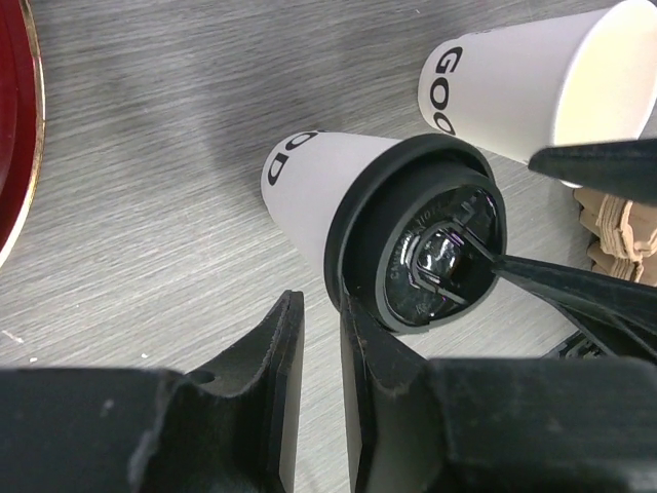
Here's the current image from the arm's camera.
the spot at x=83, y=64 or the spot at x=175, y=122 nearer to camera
spot at x=83, y=64
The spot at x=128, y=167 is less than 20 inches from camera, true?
Yes
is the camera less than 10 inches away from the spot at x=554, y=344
No
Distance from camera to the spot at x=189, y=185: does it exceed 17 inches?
No
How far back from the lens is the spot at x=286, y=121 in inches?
9.2
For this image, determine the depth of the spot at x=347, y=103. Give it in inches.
9.8
